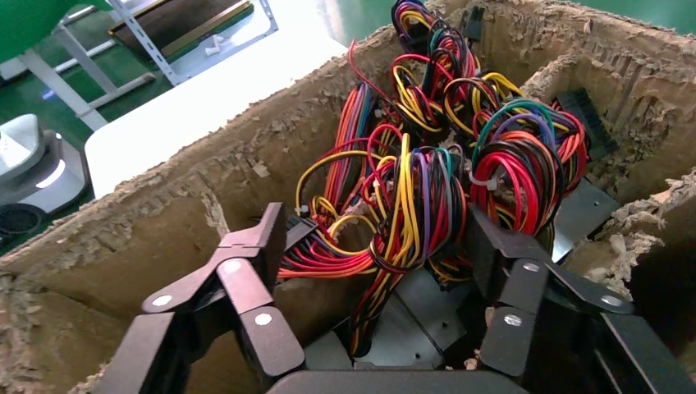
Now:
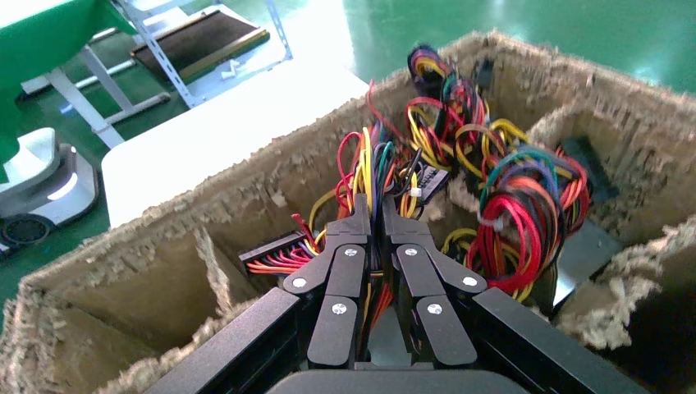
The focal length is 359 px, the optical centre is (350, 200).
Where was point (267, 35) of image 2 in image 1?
[250, 7]
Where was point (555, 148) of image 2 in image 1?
[550, 102]
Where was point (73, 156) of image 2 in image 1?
[58, 142]
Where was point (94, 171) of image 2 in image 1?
[81, 156]
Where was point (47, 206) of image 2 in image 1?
[36, 194]
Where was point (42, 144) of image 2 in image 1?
[25, 131]
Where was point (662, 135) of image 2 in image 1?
[665, 80]
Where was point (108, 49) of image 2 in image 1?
[87, 30]
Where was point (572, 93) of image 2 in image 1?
[568, 41]
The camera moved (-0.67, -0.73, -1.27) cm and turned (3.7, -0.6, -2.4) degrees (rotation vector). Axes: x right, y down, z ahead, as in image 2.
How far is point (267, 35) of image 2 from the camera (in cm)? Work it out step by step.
In image 1: (250, 7)
Lens distortion: small
Without the rotation = (250, 7) rotated by (-3.7, 0.6, 2.4) degrees = (265, 33)
Parallax in x = 265 - 267 = -2 px, too small to triangulate
Depth ≈ 161.6 cm
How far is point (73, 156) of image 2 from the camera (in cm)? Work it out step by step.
In image 1: (58, 142)
Lens distortion: small
Without the rotation = (58, 142) rotated by (-3.7, 0.6, 2.4) degrees = (69, 154)
Parallax in x = 69 - 73 = -4 px, too small to triangulate
Depth ≈ 167.1 cm
